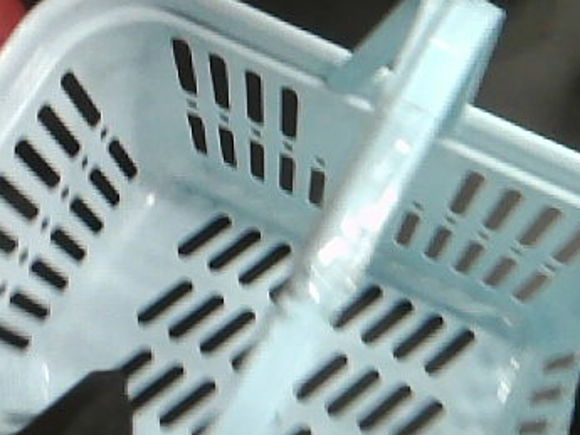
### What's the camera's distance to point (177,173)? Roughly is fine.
17 in

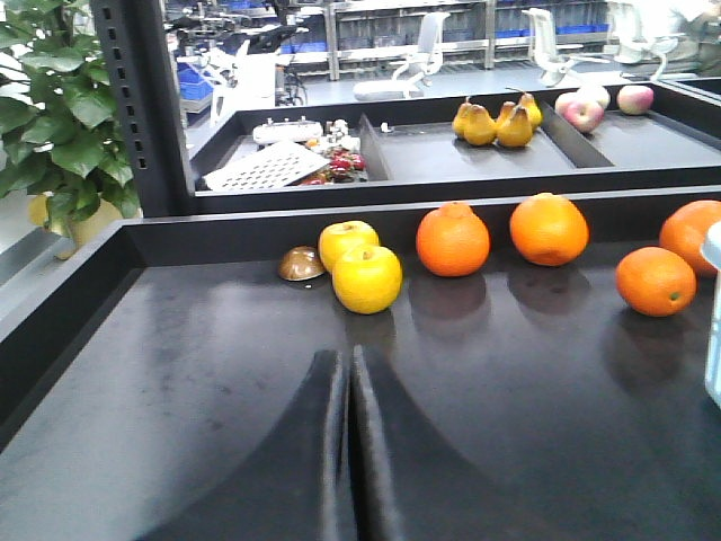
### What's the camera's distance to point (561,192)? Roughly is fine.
35 in

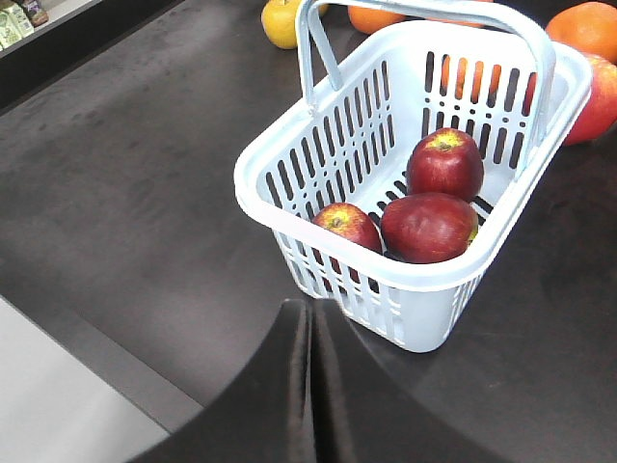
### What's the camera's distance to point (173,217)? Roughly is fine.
22 in

